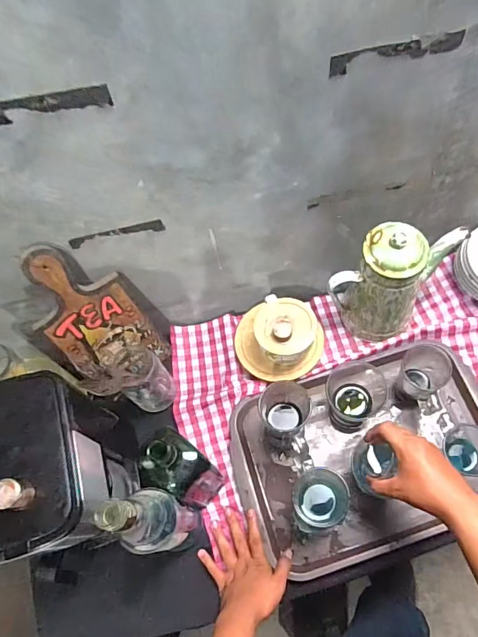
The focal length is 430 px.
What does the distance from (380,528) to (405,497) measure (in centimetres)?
19.7

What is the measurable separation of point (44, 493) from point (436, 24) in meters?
0.639

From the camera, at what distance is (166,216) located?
0.614m

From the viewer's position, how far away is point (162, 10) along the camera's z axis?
1.357 ft

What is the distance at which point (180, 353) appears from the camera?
0.815 m

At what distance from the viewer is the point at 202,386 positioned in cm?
77.7

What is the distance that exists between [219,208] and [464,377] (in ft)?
1.613

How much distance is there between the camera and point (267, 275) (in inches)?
30.44

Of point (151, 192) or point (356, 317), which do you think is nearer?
point (151, 192)

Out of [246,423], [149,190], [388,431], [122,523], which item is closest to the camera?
[122,523]

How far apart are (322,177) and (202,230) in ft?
0.601

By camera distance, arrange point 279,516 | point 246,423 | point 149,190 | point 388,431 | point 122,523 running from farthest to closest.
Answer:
point 246,423 → point 279,516 → point 149,190 → point 388,431 → point 122,523

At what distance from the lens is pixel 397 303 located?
677mm

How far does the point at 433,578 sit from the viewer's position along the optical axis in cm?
113.6

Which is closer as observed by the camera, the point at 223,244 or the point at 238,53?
the point at 238,53

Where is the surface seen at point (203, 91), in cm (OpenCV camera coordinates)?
(-3.0, -22.5, 47.9)

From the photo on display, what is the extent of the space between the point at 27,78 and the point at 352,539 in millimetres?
691

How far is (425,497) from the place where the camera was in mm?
449

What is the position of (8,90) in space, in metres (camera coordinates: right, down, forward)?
(-0.202, -0.199, 0.446)

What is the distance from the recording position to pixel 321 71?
1.567ft

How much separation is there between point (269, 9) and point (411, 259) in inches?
13.74

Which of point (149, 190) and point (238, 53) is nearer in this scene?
point (238, 53)

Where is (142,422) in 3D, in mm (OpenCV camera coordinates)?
(-160, 187, 744)
